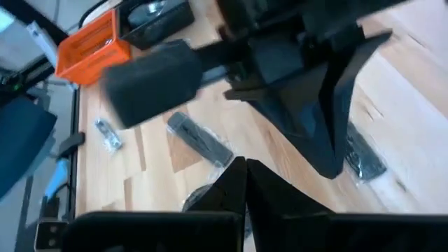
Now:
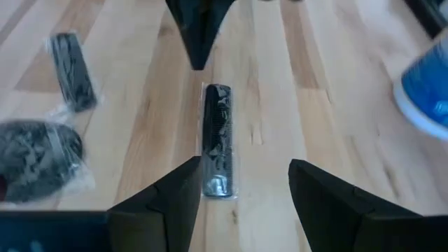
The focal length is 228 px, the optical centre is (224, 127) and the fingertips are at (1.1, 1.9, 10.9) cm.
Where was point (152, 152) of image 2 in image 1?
[299, 166]
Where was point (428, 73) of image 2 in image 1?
out of view
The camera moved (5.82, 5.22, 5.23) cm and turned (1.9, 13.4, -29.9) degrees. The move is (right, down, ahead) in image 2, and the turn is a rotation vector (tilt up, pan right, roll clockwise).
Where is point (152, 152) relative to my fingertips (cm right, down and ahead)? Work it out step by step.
In image 1: (299, 166)
Lens distortion: small
With the camera's turn undone = (299, 166) rotated by (-1.9, -13.4, 29.9) degrees = (216, 190)
Disparity in x = 216 − 152 = 64 px
Pixels from centre = 216 − 224 = -8 px
Depth = (focal length × move right − pixels from centre × move ahead) / disparity = (228 × 5.82 − (-8) × 5.23) / 64 = (1326.96 − (-41.84)) / 64 = 1368.8 / 64 = 21.4 cm
Right of the camera = (x − centre x) × depth / focal length = (152 − 224) × 21.4 / 228 = -6.8 cm
Down from the camera = (y − centre y) × depth / focal length = (152 − 127) × 21.4 / 228 = 2.3 cm
From the fingertips = (right, down, depth) − fingertips = (-6.8, 2.3, 21.4) − (1.1, 1.9, 10.9) = (-7.9, 0.4, 10.5) cm
Between the fingers? no
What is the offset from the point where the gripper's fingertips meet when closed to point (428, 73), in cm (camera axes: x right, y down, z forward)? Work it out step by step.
In image 1: out of view, so can't triangulate
Estimated depth ≈ 22.9 cm
Right of the camera ≈ 20.8 cm
Down from the camera ≈ -5.5 cm
From the fingertips = (right, down, depth) − fingertips = (20.8, -5.5, 22.9) − (1.1, 1.9, 10.9) = (19.7, -7.4, 12.0) cm
Between the fingers? no
